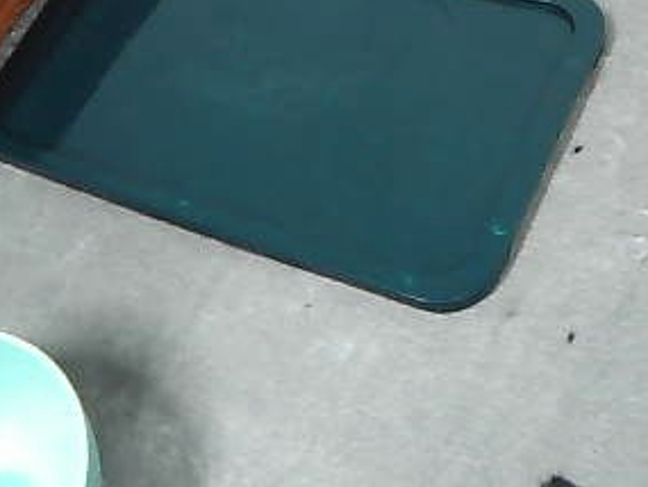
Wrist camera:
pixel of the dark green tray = (294, 101)
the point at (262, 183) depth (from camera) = 447 millimeters
